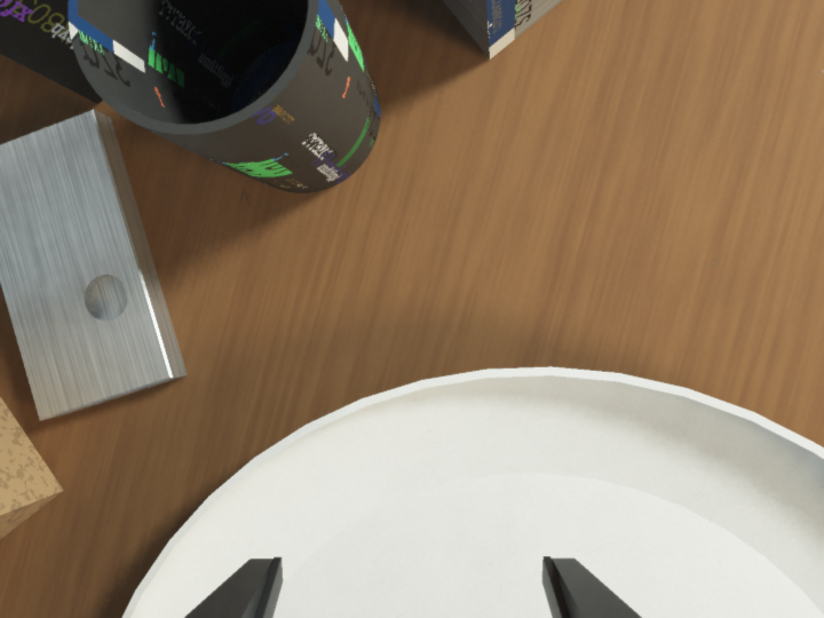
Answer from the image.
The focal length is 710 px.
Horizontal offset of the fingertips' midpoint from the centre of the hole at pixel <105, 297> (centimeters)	10.1 cm
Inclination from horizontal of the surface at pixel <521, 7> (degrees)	90 deg
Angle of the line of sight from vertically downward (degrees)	8 deg
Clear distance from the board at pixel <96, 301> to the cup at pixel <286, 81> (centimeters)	3.1 cm
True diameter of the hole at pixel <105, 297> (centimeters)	1.2 cm
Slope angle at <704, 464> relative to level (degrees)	20 deg
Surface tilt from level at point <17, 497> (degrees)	90 deg
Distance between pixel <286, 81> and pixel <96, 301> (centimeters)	10.3 cm
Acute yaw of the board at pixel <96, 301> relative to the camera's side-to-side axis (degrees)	72 deg
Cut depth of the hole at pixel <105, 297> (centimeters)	0.3 cm
